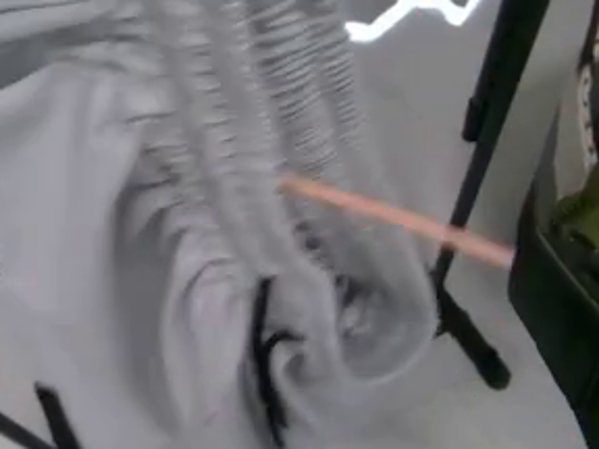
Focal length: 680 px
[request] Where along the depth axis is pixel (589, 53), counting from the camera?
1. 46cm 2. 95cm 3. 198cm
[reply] 2
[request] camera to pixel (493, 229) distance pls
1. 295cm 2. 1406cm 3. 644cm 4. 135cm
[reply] 4
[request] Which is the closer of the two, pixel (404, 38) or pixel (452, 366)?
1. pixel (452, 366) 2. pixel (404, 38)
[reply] 1
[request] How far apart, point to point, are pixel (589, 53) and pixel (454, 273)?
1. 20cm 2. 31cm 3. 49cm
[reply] 3
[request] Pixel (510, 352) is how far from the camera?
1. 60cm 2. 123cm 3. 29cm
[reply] 2
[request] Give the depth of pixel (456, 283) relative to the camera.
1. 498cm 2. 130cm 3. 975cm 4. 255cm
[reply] 2
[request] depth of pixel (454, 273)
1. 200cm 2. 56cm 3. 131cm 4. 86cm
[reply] 3
